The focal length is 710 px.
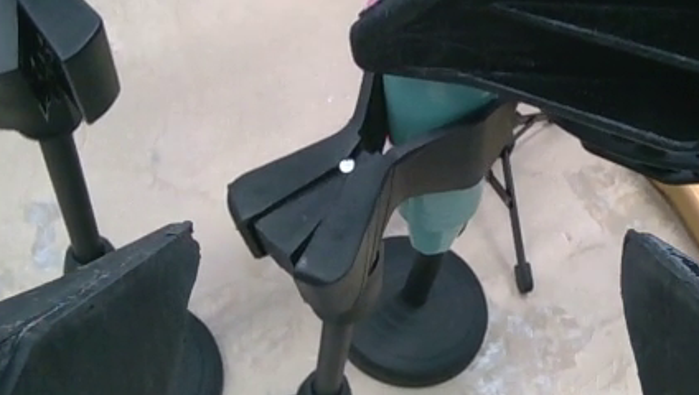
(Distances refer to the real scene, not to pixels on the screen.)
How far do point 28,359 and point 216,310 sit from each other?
0.397 meters

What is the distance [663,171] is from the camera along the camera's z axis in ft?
0.761

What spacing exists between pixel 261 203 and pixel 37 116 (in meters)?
0.067

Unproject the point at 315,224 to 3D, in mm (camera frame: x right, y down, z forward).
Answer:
(-8, 7, 189)

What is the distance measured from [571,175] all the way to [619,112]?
1.538ft

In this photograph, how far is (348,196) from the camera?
7.41 inches

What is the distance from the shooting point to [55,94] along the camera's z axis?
0.202 m

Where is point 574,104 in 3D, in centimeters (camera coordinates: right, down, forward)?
(4.9, -2.0, 14.7)

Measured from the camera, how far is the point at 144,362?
130mm

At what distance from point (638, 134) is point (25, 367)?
11.5 cm

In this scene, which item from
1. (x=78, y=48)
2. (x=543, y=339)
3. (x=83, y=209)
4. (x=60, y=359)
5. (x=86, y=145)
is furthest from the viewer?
(x=86, y=145)

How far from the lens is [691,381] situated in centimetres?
10.6

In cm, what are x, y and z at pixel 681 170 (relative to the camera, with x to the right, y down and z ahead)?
(11.0, -0.9, 22.3)

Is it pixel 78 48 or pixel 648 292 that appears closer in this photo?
pixel 648 292

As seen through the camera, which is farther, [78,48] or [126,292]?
[78,48]

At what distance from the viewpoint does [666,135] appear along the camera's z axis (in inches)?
5.46

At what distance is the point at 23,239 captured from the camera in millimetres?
502

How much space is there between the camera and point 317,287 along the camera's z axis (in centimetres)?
18.6

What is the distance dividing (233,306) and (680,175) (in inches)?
12.96

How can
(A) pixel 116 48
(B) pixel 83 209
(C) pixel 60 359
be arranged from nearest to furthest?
(C) pixel 60 359 < (B) pixel 83 209 < (A) pixel 116 48

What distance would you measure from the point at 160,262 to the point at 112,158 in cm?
43.8

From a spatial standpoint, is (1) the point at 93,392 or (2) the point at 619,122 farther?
(2) the point at 619,122

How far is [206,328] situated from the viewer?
1.532ft
